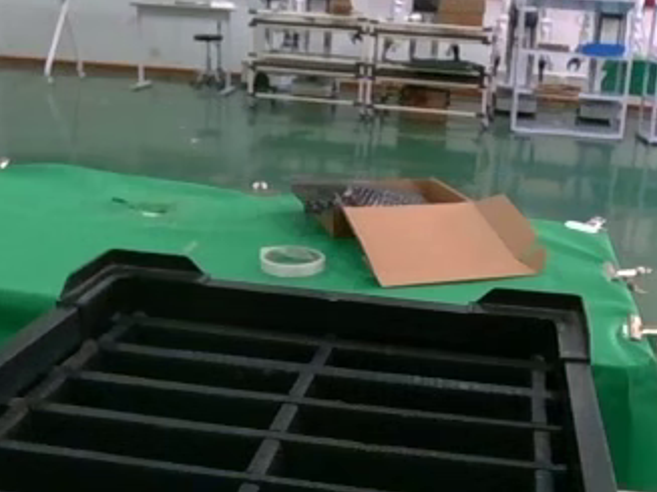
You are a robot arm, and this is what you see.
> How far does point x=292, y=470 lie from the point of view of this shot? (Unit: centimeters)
41 centimeters.
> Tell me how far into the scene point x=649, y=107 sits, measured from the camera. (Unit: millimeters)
5573 millimeters.
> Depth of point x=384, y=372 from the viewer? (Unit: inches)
20 inches.
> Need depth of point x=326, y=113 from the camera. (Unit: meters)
6.05 meters.
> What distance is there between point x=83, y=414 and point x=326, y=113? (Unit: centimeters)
573 centimeters.
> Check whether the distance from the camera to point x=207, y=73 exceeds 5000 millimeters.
Yes.
